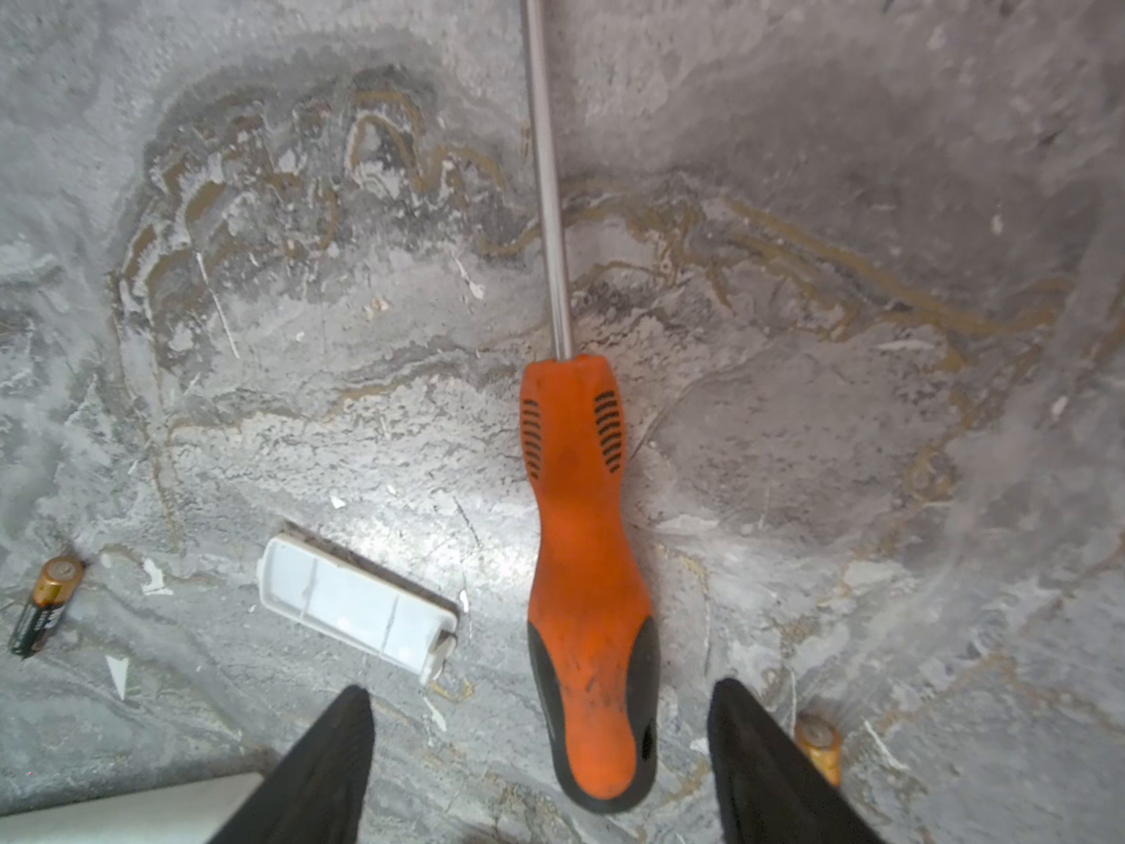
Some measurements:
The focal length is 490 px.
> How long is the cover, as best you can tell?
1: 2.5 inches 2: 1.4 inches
1
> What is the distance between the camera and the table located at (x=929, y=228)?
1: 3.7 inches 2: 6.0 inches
1
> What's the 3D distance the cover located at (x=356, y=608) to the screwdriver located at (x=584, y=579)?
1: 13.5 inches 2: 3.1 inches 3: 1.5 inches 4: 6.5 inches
2
